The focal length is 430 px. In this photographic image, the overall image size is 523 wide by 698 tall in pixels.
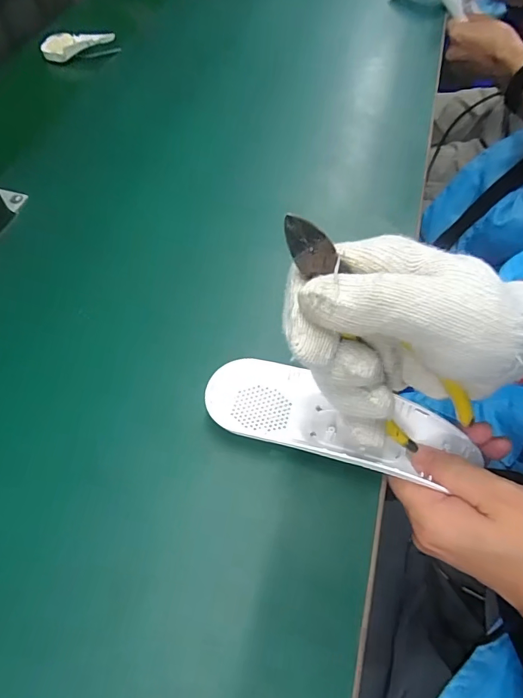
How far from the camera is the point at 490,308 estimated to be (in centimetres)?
19.4

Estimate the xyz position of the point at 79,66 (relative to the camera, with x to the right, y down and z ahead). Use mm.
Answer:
(-238, -368, 579)

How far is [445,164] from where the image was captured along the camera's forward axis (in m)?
0.783

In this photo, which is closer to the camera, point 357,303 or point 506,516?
point 357,303

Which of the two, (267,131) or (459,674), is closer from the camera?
(459,674)

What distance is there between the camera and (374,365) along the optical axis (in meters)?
0.209

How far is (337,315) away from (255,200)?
67.7cm

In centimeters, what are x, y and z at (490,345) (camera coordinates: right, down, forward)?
(10.1, -0.1, 19.3)

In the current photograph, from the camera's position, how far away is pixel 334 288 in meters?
0.199

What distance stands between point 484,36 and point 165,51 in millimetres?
450

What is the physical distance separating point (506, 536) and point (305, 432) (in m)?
0.120

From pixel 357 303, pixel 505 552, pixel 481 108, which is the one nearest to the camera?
pixel 357 303

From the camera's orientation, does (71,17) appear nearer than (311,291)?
No

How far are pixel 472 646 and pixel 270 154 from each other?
764mm

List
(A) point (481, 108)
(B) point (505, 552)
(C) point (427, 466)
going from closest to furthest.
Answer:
(B) point (505, 552) < (C) point (427, 466) < (A) point (481, 108)

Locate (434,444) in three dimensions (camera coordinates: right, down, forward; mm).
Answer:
(111, 62, 277)

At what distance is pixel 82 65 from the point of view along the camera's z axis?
579mm

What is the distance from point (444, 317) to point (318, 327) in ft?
0.180

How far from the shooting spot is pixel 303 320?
0.205 meters

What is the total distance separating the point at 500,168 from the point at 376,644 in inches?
28.13

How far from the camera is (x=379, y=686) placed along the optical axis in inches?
13.94

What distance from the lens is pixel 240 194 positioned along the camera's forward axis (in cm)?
80.6

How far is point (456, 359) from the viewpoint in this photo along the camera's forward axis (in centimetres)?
20.0
